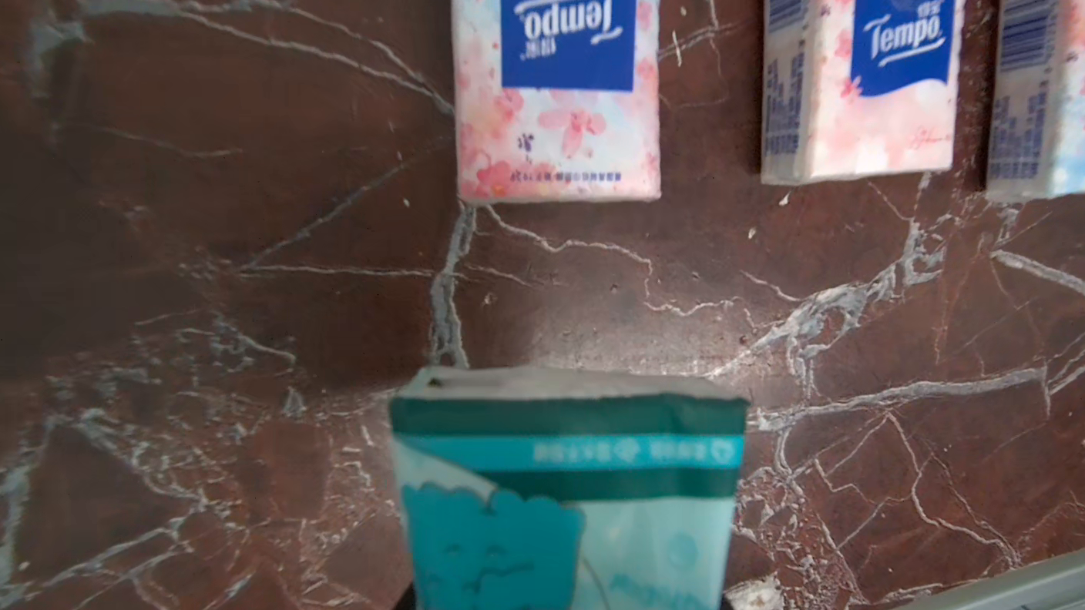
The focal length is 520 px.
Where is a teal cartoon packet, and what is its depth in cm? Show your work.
Pixel: (567, 478)
Edge pixels: (414, 565), (724, 565)
Span in the image = 724 - 414 = 310 px
Physical span ≈ 4.3 cm
Distance from the camera = focal length * physical span / span in the image = 520 * 4.3 / 310 = 7.2 cm
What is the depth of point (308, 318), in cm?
15.2
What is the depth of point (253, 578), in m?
0.163
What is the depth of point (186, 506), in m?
0.155
